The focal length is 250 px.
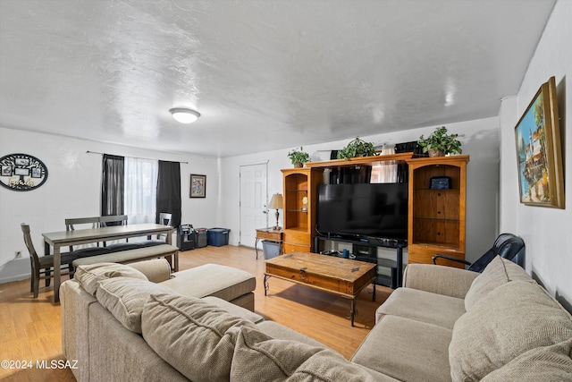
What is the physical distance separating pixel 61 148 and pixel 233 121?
314 centimetres

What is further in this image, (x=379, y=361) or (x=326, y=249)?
(x=326, y=249)

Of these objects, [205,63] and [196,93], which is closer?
[205,63]

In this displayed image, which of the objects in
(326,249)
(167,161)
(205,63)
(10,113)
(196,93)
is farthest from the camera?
(167,161)

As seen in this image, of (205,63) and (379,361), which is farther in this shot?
(205,63)

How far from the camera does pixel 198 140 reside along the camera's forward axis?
461 centimetres

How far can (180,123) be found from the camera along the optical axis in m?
3.47

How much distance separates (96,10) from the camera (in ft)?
4.32

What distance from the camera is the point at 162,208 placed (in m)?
5.68

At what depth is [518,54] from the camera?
1.76 meters

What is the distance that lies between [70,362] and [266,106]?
2.72 meters

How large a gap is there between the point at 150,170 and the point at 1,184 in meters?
2.24

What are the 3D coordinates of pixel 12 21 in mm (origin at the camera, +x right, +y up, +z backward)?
(-1510, 936, -1398)

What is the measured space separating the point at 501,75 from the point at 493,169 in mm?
1599

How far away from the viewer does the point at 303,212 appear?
4996 millimetres

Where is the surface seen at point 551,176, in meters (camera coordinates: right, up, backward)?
(1.35, 0.07, -1.29)

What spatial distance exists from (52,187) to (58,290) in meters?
1.96

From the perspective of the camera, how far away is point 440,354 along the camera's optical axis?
52.5 inches

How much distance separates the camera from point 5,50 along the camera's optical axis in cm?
168

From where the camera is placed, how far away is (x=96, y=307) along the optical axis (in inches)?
52.6

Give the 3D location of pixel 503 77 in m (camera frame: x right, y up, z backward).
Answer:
(1.81, 0.95, -2.11)

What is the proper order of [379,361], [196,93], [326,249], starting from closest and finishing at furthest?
[379,361] → [196,93] → [326,249]

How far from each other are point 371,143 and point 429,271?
6.97 ft
